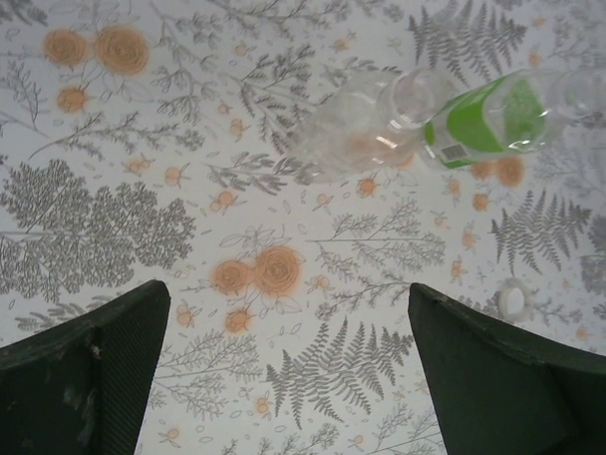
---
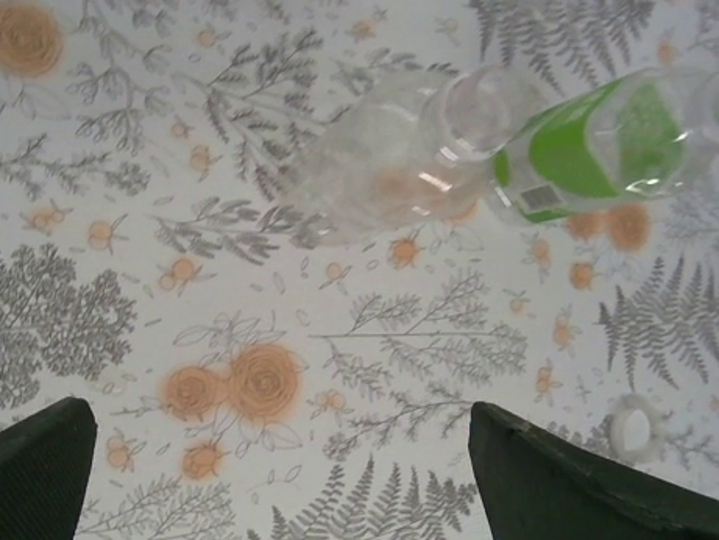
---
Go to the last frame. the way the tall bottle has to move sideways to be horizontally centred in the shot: left.
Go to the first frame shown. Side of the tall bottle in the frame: right.
